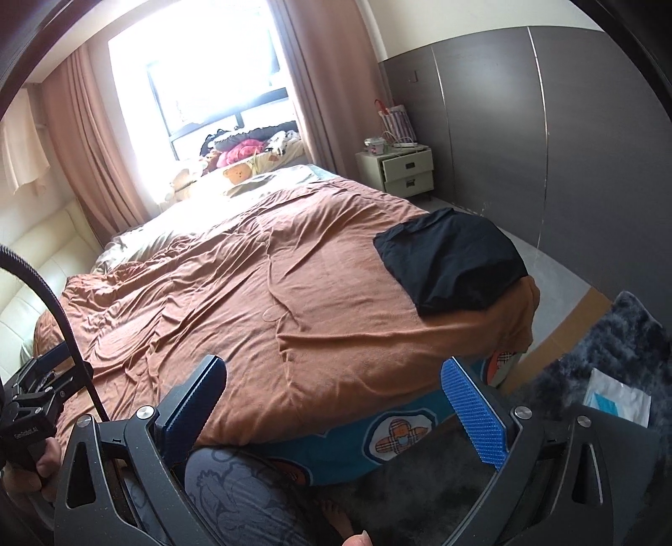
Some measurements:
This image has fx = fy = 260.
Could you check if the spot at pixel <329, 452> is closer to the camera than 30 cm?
No

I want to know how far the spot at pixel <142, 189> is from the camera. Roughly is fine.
I'd say 145 cm.

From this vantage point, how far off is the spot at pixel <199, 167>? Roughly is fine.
Somewhere near 170 cm.

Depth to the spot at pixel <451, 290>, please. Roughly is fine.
About 40 cm.

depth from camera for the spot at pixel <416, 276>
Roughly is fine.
It's roughly 45 cm from the lens.

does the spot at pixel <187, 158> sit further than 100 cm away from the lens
Yes

